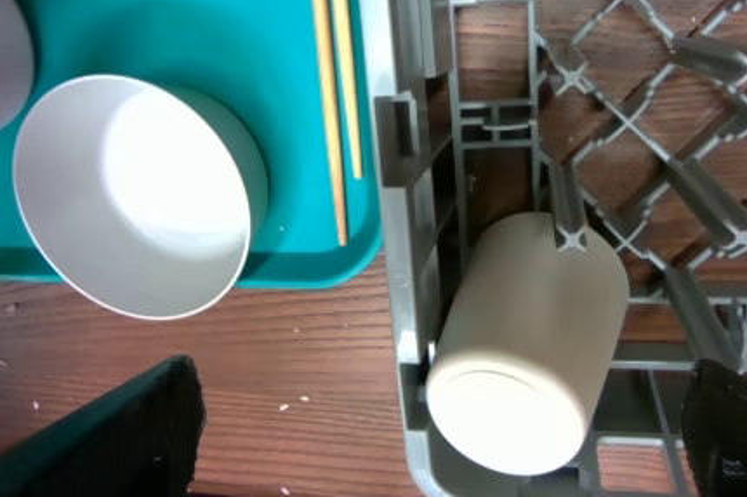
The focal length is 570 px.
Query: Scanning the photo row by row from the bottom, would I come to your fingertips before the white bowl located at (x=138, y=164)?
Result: Yes.
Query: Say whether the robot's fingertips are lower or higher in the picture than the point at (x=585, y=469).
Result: In the picture, the robot's fingertips appear higher than the point at (x=585, y=469).
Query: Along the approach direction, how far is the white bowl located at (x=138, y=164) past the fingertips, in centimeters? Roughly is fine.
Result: About 21 cm along the axis.
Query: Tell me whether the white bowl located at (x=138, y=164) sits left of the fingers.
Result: Yes.
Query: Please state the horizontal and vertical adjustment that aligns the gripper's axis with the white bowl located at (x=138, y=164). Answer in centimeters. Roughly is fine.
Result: It's 16 cm to the left and 5 cm down in the gripper's frame.
